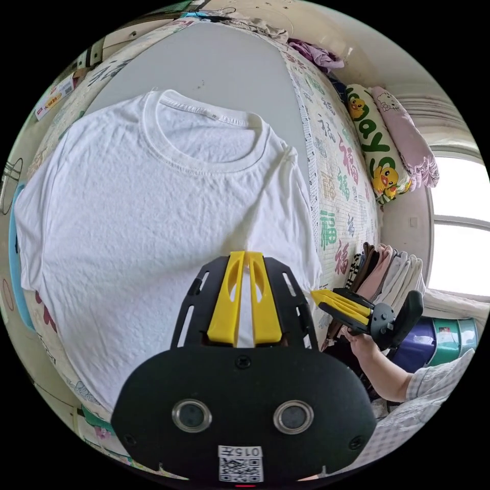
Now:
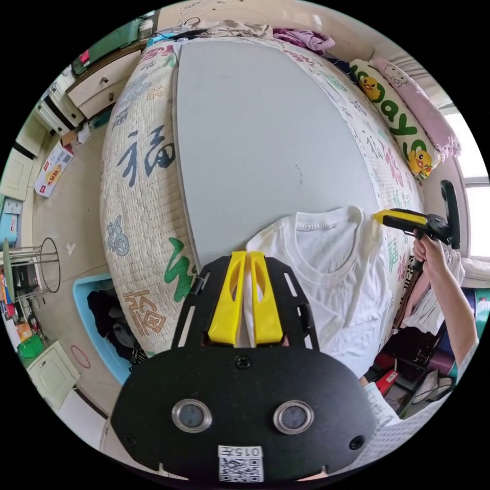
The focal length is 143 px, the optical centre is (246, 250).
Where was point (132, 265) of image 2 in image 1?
out of view
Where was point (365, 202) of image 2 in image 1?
[286, 139]
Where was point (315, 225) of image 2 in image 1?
[189, 107]
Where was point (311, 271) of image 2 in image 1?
[163, 142]
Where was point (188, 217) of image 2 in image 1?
out of view
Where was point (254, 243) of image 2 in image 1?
[122, 105]
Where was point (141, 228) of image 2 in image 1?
out of view
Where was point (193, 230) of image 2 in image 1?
out of view
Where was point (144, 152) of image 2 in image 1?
out of view
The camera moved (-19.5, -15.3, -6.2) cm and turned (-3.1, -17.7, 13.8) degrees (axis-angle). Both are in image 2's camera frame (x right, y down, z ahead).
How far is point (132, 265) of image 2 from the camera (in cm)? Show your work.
Same point in image 1: out of view, so can't triangulate
Depth by eye ≈ 18.2 cm
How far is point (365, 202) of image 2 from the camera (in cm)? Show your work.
Same point in image 1: (286, 139)
Lens distortion: too large to triangulate
Depth by eye ≈ 26.2 cm
